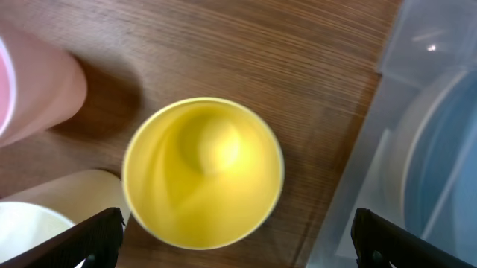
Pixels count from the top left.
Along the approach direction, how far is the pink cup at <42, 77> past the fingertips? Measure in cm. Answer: roughly 5.0 centimetres
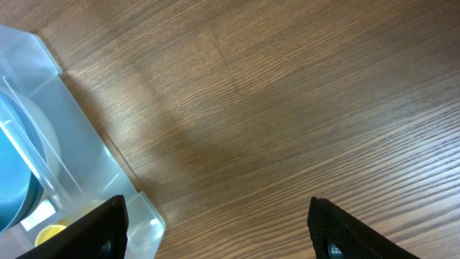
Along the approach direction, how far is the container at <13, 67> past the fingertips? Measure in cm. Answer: roughly 20.9 centimetres
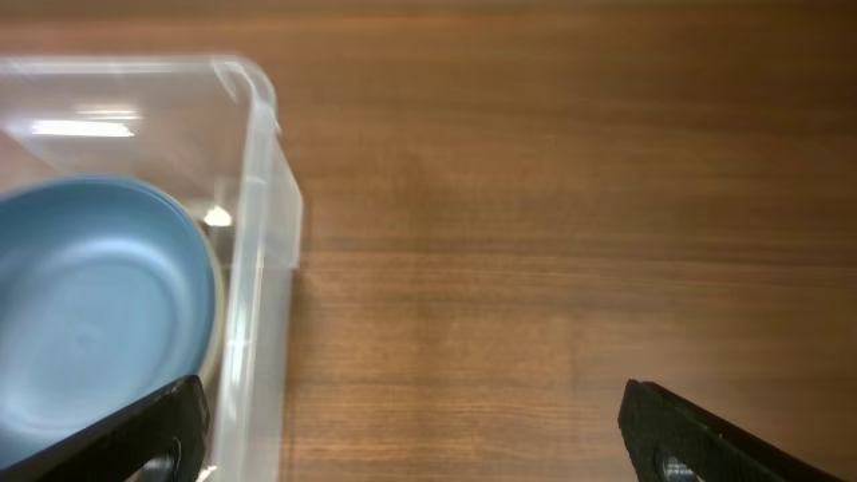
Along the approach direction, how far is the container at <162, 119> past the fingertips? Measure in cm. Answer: roughly 20.9 centimetres
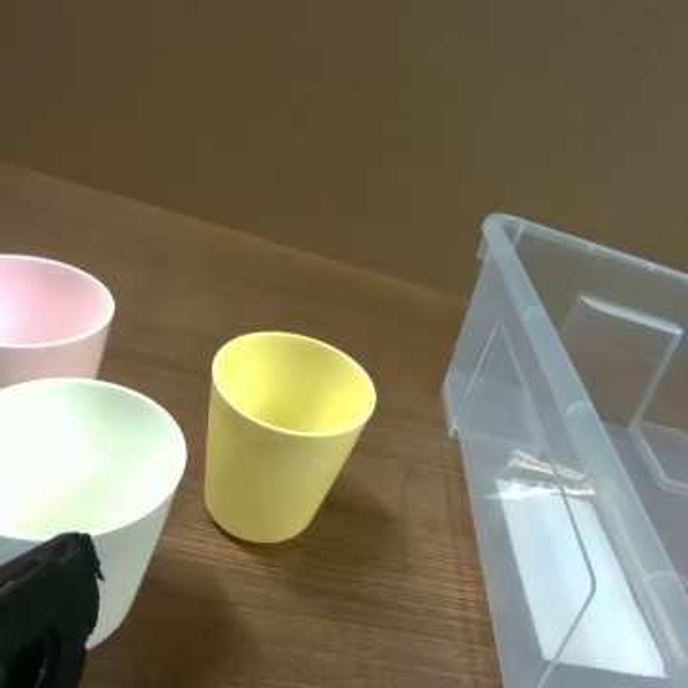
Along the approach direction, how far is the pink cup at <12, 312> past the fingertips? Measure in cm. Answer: roughly 20.5 centimetres
